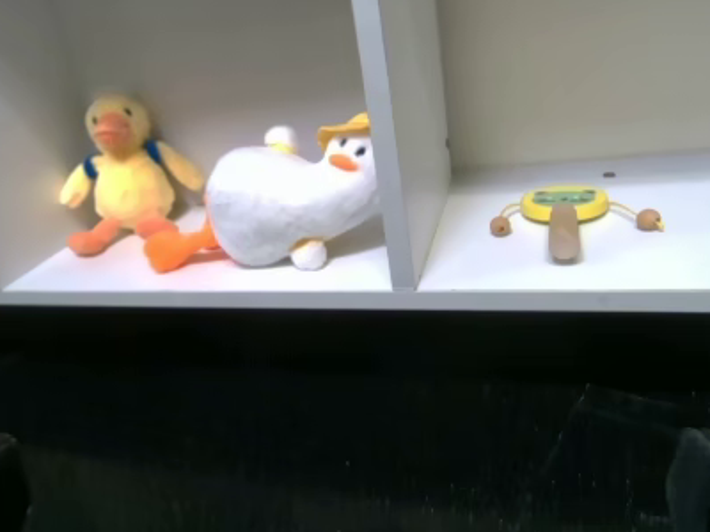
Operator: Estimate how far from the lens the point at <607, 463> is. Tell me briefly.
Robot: From where the picture was taken, the point at <607, 463> is about 30.9 cm away.
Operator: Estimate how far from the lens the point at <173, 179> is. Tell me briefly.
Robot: From where the picture was taken, the point at <173, 179> is about 49.3 cm away.
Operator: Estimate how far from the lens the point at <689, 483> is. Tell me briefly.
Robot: From where the picture was taken, the point at <689, 483> is about 9.3 cm away.
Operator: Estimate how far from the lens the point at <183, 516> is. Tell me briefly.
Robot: From where the picture was taken, the point at <183, 516> is about 31.1 cm away.
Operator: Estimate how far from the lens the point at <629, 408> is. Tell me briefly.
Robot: From where the picture was taken, the point at <629, 408> is about 34.3 cm away.
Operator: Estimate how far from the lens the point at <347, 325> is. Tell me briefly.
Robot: From where the picture was taken, the point at <347, 325> is about 46.4 cm away.
